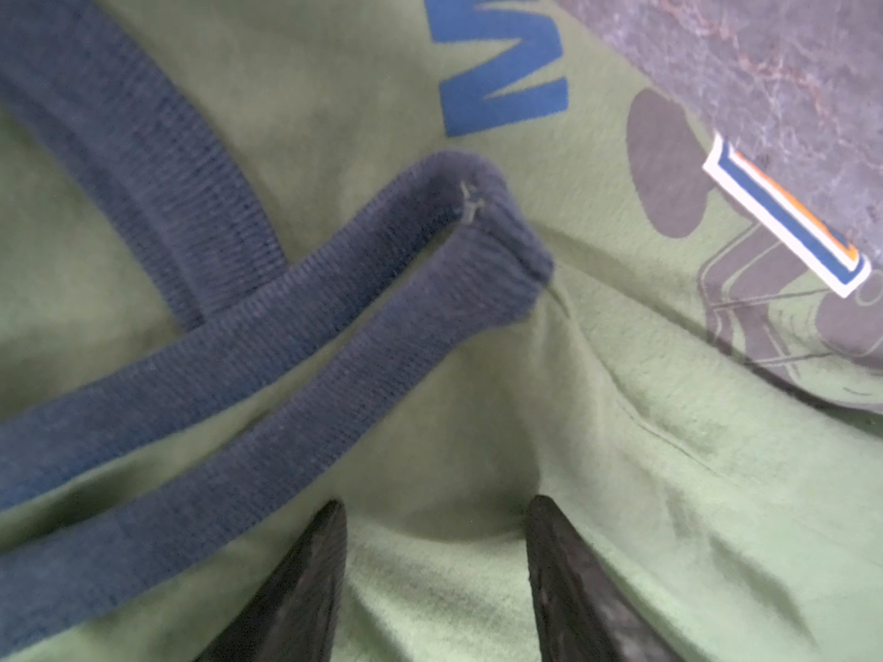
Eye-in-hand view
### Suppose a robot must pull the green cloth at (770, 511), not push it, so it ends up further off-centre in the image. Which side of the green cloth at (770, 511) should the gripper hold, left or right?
right

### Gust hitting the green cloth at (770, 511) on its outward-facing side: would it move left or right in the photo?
left

